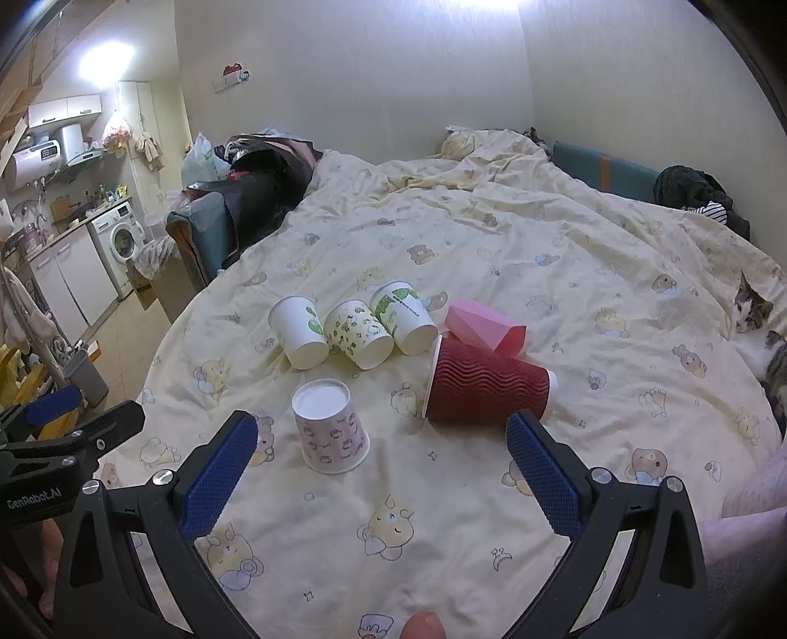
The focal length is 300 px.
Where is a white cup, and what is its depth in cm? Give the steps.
Pixel: (293, 318)
Endpoints: (283, 298), (318, 364)
Span in the image = sqrt((318 - 283)^2 + (364 - 298)^2) = 75 px
True span: about 10.1 cm
Depth = focal length * true span / span in the image = 300 * 10.1 / 75 = 40.4 cm
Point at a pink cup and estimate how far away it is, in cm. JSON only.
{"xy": [334, 440], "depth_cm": 25.0}
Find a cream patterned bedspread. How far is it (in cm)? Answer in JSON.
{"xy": [621, 291], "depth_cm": 41.3}
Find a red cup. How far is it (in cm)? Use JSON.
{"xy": [473, 385], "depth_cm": 26.6}
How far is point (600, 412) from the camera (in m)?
0.264
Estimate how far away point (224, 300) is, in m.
0.483
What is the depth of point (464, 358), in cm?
27.8
